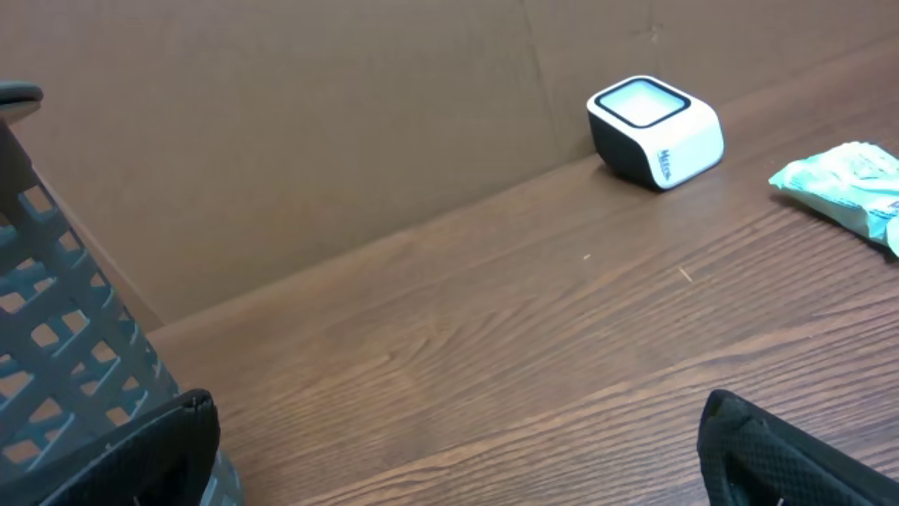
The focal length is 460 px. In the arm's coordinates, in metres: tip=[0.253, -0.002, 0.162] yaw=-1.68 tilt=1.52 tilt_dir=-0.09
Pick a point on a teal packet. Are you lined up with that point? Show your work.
Teal packet: pixel (840, 182)
Spot straight below the gripper: below the picture
Gap right in the picture ≈ 0.266 m
Gap up in the picture ≈ 0.265 m
Picture right, in the arm's axes = (cos(yaw), sin(yaw)) = (cos(-1.68), sin(-1.68)) = (-0.109, -0.994)
Picture up, in the arm's axes = (-sin(yaw), cos(yaw)) = (0.994, -0.109)
Move = gap right × picture right + gap up × picture up = 0.266 × (-0.109, -0.994) + 0.265 × (0.994, -0.109) = (0.234, -0.293) m
Target = tip + move = (0.253, -0.002) + (0.234, -0.293) = (0.487, -0.295) m
Distance to move = √(0.234² + (-0.293)²) = 0.375 m
Lined up (within 0.02 m)? 0.375 ≥ 0.02, so no
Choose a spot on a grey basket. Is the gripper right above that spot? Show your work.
Grey basket: pixel (86, 378)
Spot straight below the gripper: below the picture
Gap right in the picture ≈ -0.168 m
Gap up in the picture ≈ 0.075 m
Picture right, in the arm's axes = (cos(yaw), sin(yaw)) = (cos(-1.68), sin(-1.68)) = (-0.109, -0.994)
Picture up, in the arm's axes = (-sin(yaw), cos(yaw)) = (0.994, -0.109)
Move = gap right × picture right + gap up × picture up = -0.168 × (-0.109, -0.994) + 0.075 × (0.994, -0.109) = (0.093, 0.159) m
Target = tip + move = (0.253, -0.002) + (0.093, 0.159) = (0.346, 0.157) m
Distance to move = √(0.093² + 0.159²) = 0.184 m
Lined up (within 0.02 m)? 0.184 ≥ 0.02, so no
